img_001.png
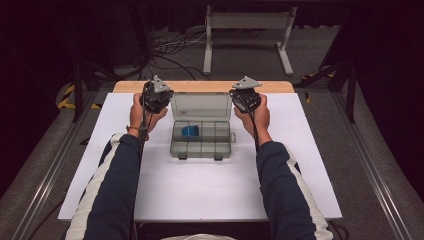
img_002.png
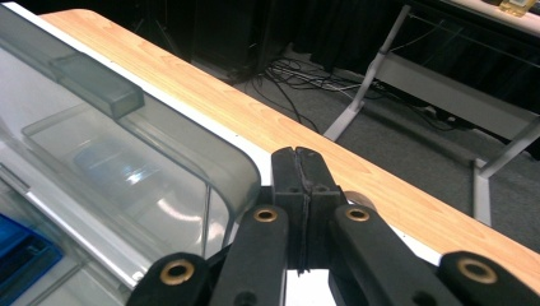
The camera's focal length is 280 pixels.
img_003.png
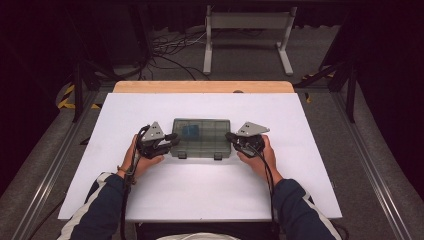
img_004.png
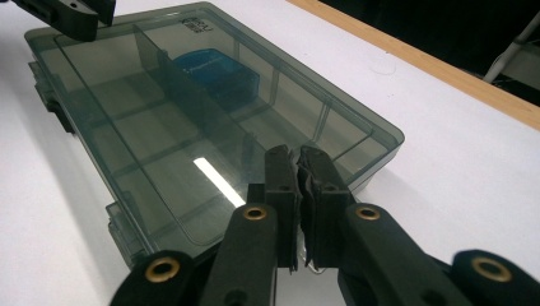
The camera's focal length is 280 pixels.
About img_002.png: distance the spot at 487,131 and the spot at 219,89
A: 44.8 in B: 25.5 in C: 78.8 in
C
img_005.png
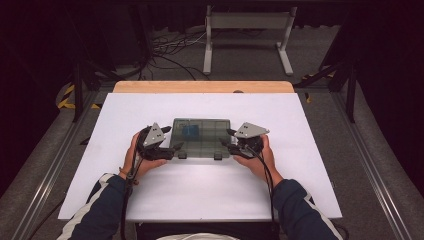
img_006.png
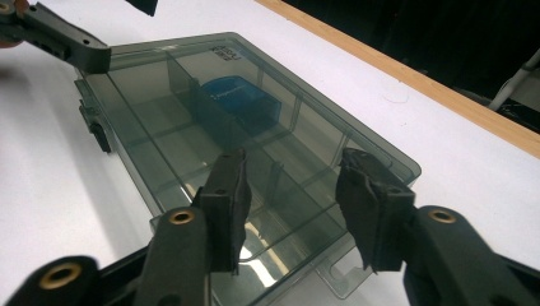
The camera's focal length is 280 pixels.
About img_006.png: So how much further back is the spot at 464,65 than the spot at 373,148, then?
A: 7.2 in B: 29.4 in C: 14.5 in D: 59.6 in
D
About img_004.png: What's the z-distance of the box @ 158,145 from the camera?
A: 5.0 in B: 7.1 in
B
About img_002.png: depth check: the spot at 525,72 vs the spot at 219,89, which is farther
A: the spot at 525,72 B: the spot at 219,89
A
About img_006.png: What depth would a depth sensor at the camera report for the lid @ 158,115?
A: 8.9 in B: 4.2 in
A
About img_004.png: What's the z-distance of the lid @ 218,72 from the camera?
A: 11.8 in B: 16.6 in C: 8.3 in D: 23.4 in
C
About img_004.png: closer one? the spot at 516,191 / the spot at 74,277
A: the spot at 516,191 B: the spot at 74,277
B
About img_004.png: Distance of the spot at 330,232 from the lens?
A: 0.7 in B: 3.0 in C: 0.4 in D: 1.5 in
B
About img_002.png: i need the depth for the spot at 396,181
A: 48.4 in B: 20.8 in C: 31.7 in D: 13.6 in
D
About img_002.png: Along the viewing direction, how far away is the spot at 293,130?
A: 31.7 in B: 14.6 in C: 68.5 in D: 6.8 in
B
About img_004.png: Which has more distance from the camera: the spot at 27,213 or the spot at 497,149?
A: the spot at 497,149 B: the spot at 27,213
A
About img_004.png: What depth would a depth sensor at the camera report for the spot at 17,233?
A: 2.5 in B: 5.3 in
B
